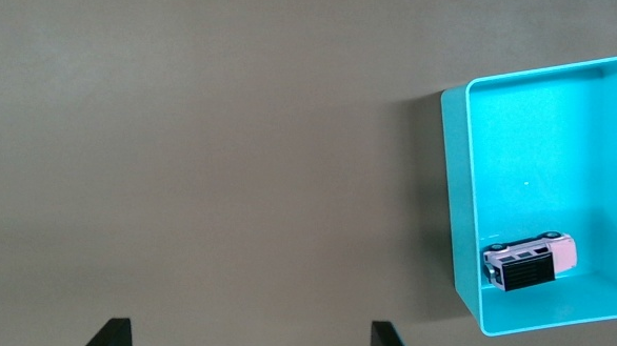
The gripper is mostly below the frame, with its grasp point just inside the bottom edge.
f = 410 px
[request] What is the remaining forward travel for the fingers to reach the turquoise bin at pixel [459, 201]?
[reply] 373 mm along the approach axis.
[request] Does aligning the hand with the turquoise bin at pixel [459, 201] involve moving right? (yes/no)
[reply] yes
